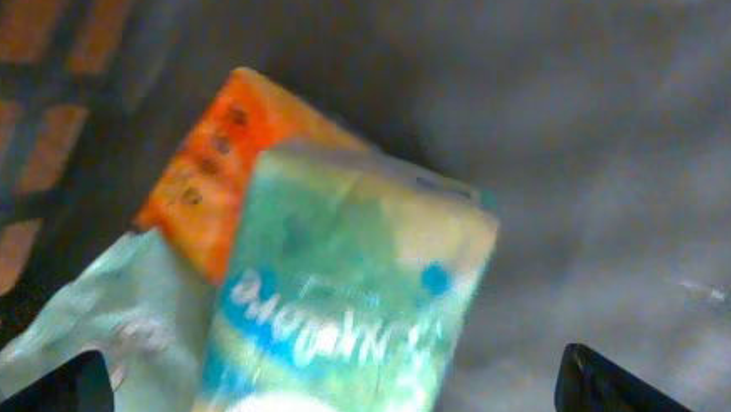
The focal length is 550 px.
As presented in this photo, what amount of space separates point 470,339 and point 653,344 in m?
0.053

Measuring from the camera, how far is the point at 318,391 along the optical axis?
0.366 feet

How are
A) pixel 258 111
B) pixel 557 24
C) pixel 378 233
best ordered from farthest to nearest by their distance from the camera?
pixel 557 24 > pixel 258 111 > pixel 378 233

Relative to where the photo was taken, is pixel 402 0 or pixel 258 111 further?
pixel 402 0

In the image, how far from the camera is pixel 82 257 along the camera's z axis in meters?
0.176

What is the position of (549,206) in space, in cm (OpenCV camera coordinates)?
(5.3, 0.0, 16.1)

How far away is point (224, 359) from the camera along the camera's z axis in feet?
0.372

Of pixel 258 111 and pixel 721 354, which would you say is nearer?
pixel 258 111

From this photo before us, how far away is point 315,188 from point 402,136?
2.46 inches

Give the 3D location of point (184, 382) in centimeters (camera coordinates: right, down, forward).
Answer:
(-4.5, 4.4, 13.5)

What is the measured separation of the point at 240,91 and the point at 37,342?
87 millimetres

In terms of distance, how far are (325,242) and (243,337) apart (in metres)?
0.027

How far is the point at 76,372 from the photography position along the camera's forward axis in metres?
0.082

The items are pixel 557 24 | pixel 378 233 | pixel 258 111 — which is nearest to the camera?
pixel 378 233

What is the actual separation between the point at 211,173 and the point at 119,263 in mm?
35

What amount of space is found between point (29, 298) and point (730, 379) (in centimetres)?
22.2

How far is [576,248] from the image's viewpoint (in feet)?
0.535

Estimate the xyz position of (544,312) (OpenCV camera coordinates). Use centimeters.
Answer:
(5.4, 3.2, 16.8)

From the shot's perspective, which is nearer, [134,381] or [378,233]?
[378,233]

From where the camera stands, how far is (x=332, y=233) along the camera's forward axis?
104mm

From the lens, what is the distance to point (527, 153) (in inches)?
6.27

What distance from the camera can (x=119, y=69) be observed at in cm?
16.2

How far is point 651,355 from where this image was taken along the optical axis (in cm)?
16.7
